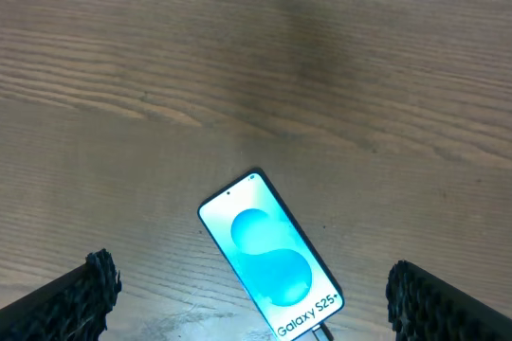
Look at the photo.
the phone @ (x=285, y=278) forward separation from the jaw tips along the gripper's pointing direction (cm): 14.9
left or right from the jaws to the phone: right
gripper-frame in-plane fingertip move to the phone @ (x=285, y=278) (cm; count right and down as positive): [3.3, 15.1]
